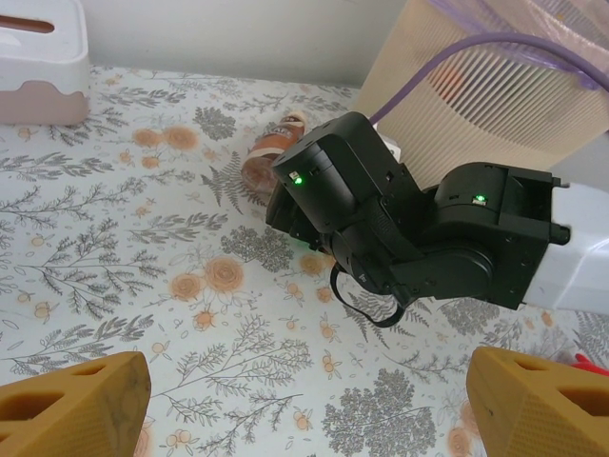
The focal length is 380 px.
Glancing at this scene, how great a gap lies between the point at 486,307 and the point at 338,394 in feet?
0.909

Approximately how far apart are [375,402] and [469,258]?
24.7cm

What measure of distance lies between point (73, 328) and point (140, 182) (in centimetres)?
17.1

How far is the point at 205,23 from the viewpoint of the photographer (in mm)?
543

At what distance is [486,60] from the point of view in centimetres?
32.3

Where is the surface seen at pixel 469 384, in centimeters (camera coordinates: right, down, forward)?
(4.3, 3.9, 9.3)

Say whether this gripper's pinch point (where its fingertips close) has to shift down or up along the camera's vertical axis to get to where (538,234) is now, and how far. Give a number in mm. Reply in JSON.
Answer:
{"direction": "up", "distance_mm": 32}

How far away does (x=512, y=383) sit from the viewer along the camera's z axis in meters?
0.074

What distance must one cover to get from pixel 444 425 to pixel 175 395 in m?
0.285

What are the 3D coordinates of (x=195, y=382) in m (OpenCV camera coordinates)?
(-0.093, 0.136, 0.331)

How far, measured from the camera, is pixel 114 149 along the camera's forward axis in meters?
0.428

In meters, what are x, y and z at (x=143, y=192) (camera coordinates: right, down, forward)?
(-0.174, -0.040, 0.413)

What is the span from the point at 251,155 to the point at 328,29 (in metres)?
0.337

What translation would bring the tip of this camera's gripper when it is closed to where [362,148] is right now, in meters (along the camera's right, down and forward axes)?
(0.036, -0.084, 0.135)

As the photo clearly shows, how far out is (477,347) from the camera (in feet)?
1.573

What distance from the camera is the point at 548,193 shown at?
0.219 m

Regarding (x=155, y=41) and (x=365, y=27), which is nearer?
(x=155, y=41)

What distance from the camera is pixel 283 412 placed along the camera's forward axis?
0.346m

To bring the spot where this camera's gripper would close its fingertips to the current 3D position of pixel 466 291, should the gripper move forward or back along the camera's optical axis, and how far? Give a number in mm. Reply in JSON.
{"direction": "forward", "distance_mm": 121}

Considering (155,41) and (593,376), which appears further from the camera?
(155,41)

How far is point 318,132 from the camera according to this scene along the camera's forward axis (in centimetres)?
24.8

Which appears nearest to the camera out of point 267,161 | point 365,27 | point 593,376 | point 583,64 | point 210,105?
point 593,376

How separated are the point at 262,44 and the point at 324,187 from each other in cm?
46.6

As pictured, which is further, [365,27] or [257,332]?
[365,27]

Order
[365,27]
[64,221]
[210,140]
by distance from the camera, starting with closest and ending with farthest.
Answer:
[64,221] → [210,140] → [365,27]

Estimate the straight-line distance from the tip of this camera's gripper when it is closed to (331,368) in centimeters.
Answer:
31.5

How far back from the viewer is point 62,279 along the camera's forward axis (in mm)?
334
